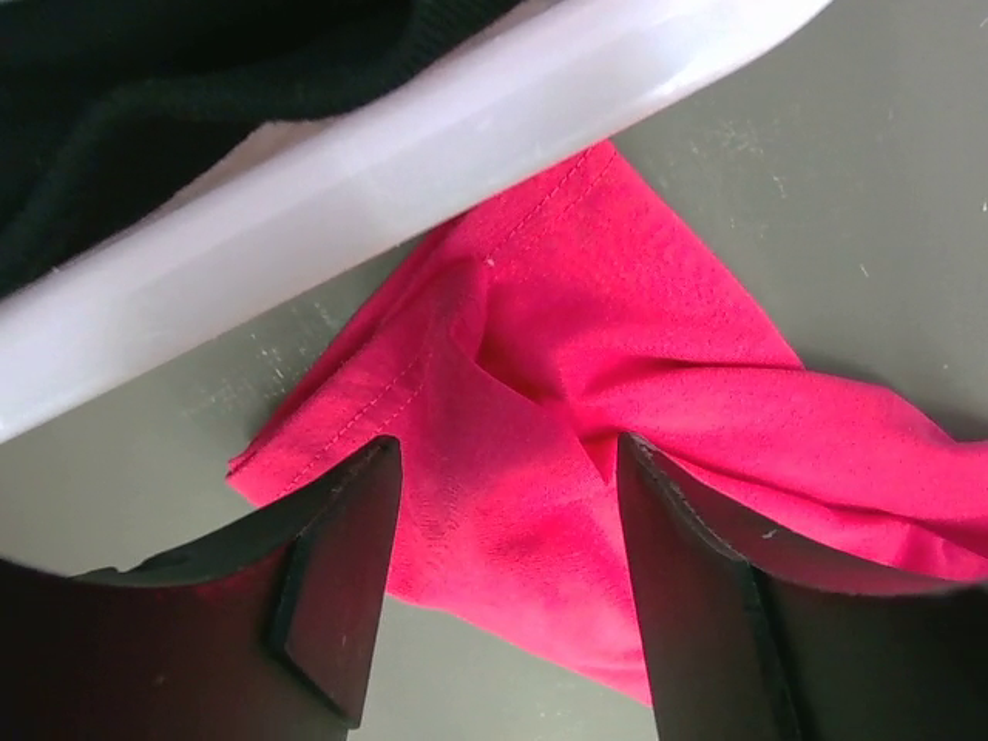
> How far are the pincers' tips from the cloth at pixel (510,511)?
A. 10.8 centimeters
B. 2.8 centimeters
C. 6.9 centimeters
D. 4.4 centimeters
B
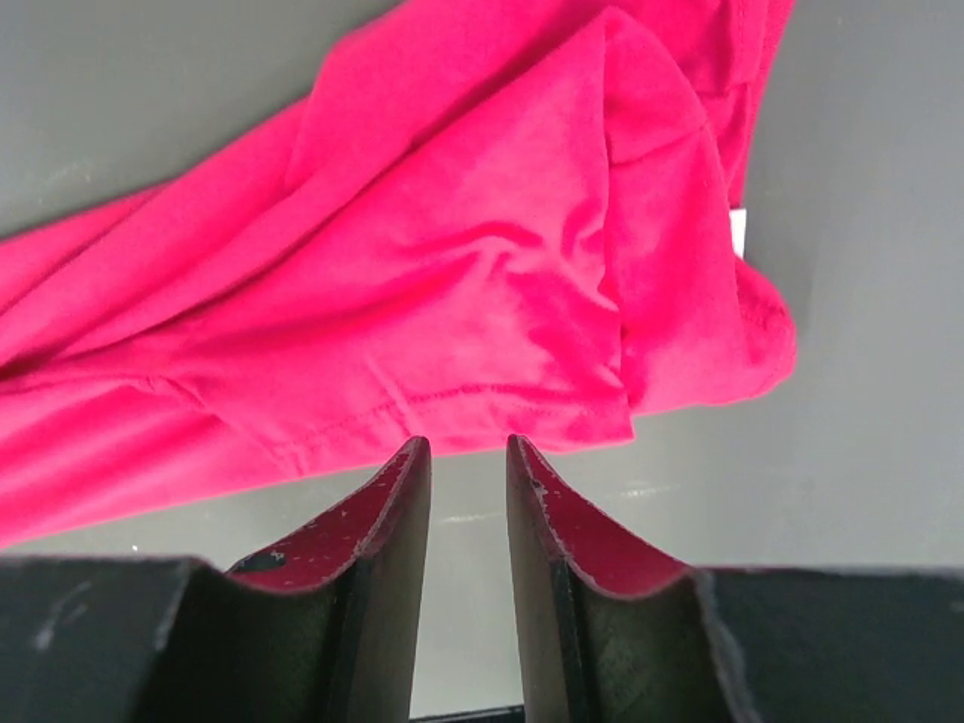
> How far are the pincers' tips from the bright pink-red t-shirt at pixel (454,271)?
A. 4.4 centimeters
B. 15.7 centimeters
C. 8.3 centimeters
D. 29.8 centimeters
C
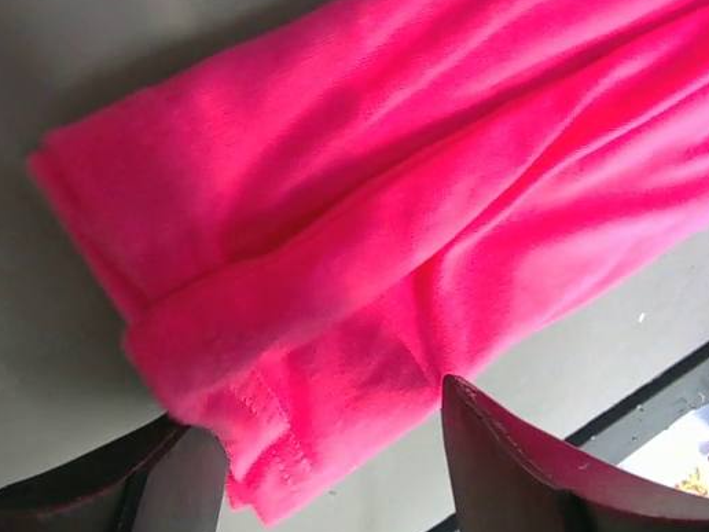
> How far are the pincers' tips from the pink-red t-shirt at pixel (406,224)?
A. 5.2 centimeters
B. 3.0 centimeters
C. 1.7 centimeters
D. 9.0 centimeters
A
